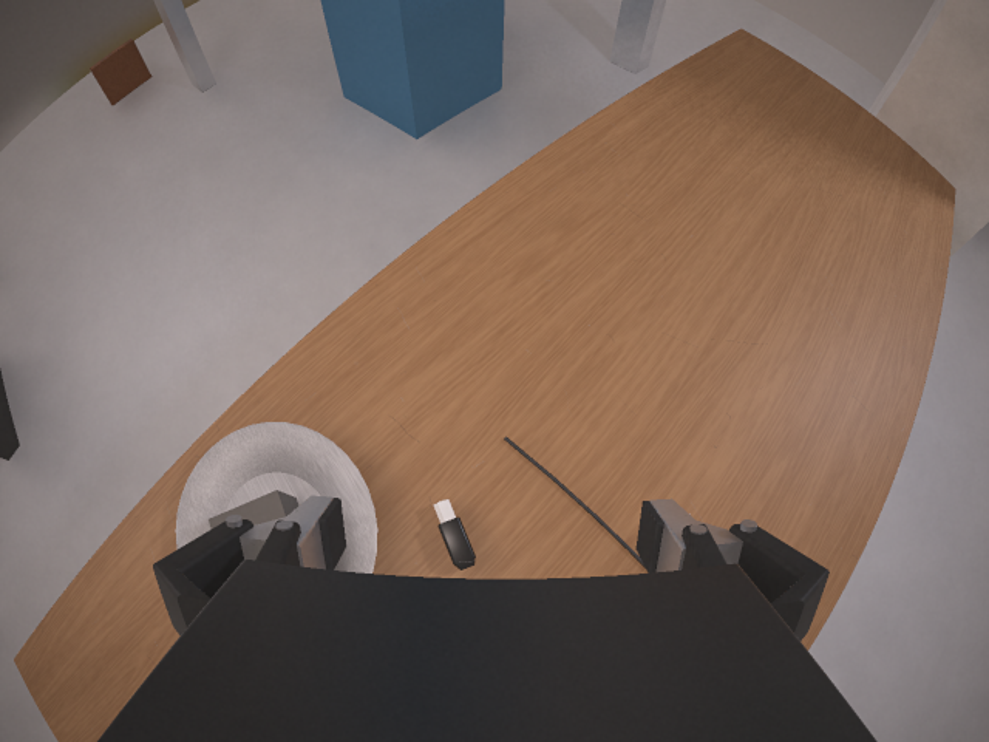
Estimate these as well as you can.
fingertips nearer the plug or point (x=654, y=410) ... The plug
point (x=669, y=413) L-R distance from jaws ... 14.4 centimetres to the right
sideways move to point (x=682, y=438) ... 15.2 centimetres to the right
